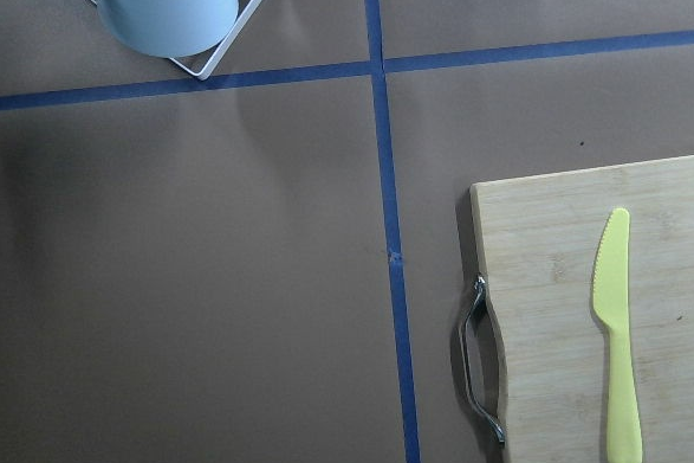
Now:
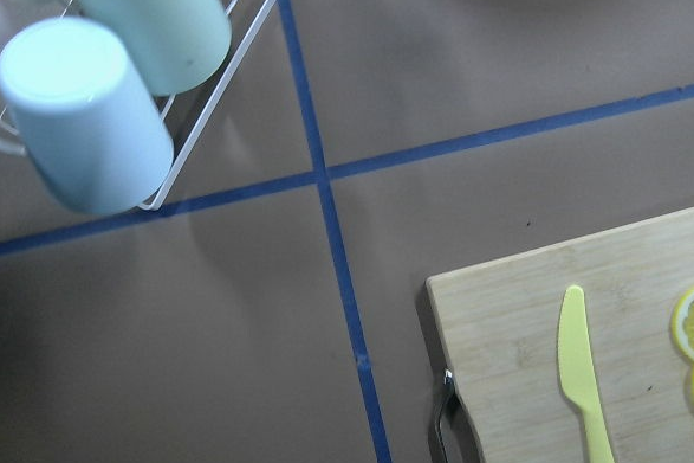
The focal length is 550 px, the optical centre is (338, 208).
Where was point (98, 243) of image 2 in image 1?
[140, 106]
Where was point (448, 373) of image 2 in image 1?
[480, 279]
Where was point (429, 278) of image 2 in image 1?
[475, 184]
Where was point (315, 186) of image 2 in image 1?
[369, 77]
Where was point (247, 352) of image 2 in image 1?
[281, 235]
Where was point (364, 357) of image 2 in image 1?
[398, 254]
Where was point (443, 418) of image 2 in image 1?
[469, 323]
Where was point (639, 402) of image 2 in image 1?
[666, 330]
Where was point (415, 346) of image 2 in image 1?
[450, 250]
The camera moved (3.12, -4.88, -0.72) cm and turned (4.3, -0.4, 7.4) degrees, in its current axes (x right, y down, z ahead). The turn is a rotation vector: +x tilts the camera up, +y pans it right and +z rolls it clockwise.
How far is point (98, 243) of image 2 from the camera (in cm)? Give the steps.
Same point in image 1: (140, 106)
Lens distortion: small
Corrected for the turn = (140, 106) rotated by (-4.3, 0.4, -7.4) degrees = (137, 174)
Disparity in y = 174 - 243 = -69 px
Pixels from centre = 174 - 208 = -34 px
Depth = (focal length × move down - pixels from centre × move ahead) / disparity = (550 × (-4.88) - (-34) × (-0.72)) / (-69) = (-2684 - 24.48) / (-69) = -2708.48 / (-69) = 39.3 cm
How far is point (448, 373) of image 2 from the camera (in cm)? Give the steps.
Same point in image 1: (480, 279)
Lens distortion: small
Corrected for the turn = (480, 279) rotated by (-4.3, 0.4, -7.4) degrees = (496, 302)
Disparity in y = 302 - 373 = -71 px
Pixels from centre = 302 - 208 = 94 px
Depth = (focal length × move down - pixels from centre × move ahead) / disparity = (550 × (-4.88) - 94 × (-0.72)) / (-71) = (-2684 - (-67.68)) / (-71) = -2616.32 / (-71) = 36.8 cm
